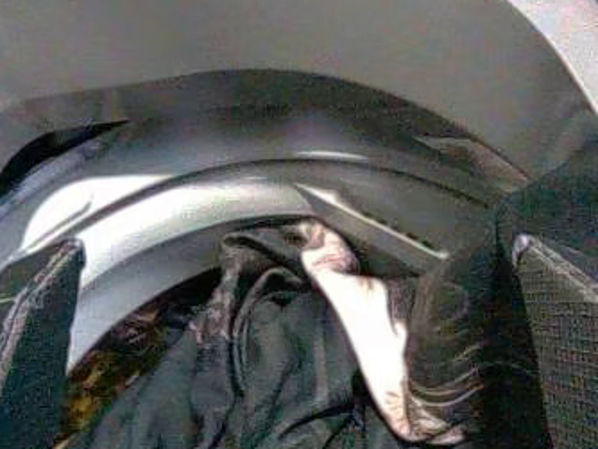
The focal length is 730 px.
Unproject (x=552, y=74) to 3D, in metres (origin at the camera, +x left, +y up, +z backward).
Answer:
(-0.072, 0.044, -0.216)

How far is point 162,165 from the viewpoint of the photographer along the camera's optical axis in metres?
0.352

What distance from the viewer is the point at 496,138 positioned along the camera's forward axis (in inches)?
9.82

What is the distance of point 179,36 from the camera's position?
0.266 metres

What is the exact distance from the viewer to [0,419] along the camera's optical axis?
0.073 m

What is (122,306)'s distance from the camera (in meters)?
0.391

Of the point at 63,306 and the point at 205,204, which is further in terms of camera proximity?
the point at 205,204

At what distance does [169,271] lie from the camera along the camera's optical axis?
1.293 feet

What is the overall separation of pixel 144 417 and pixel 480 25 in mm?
267

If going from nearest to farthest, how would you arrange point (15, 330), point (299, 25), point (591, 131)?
point (15, 330)
point (591, 131)
point (299, 25)

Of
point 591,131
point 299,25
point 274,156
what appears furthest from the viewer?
point 274,156

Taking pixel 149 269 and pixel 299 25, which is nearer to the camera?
pixel 299 25

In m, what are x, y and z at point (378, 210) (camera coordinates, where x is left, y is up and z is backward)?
(-0.037, 0.008, -0.362)

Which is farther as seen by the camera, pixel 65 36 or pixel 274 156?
pixel 274 156

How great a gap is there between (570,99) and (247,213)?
189 millimetres

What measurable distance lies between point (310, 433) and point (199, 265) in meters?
0.110

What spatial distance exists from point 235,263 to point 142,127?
10.1cm

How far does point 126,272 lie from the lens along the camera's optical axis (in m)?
0.381

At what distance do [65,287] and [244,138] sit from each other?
0.817ft

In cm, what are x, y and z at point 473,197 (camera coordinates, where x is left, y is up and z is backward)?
(-7.7, 1.3, -33.8)

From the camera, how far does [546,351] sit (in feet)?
0.351

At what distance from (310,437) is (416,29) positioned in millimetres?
196

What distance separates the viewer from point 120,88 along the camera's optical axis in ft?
0.955
